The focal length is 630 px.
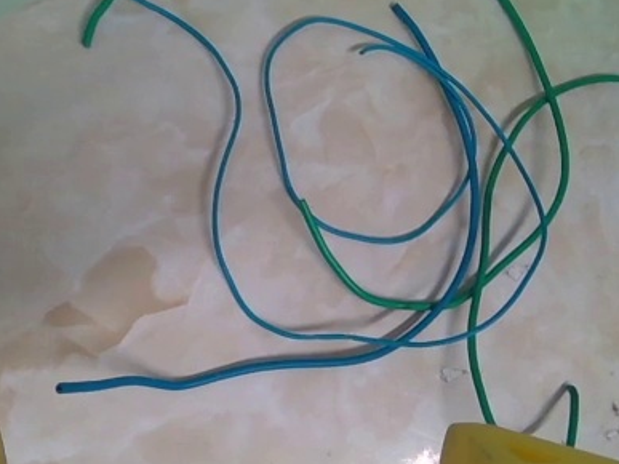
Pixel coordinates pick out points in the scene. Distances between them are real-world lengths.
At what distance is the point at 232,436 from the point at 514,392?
0.114m

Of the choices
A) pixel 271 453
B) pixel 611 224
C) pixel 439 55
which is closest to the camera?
pixel 271 453

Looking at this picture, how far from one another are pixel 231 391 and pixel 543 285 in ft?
0.452

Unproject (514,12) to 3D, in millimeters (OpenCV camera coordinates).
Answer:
(88, -96, 286)

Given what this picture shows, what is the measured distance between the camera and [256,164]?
8.89 inches

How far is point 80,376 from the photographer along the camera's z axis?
0.190 m

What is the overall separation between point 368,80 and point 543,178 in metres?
0.087

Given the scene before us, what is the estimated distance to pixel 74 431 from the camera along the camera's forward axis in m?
0.186

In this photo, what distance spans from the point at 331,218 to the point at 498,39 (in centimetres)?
11.6

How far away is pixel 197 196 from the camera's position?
215 mm

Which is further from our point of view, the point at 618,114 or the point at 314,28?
the point at 618,114

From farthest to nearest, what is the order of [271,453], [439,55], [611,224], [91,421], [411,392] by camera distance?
1. [611,224]
2. [439,55]
3. [411,392]
4. [271,453]
5. [91,421]

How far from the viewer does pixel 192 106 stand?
0.219 meters

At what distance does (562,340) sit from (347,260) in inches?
3.90

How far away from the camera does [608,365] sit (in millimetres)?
277

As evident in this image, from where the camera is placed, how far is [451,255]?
0.254m

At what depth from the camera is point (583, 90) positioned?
0.975 ft

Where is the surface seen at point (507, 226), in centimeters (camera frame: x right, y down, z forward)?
(7.9, -0.2, 26.7)

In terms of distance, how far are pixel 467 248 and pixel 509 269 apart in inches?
0.84

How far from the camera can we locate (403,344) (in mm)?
235

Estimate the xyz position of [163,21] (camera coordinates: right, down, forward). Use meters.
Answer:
(-0.052, -0.075, 0.219)

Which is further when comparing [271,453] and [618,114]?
[618,114]
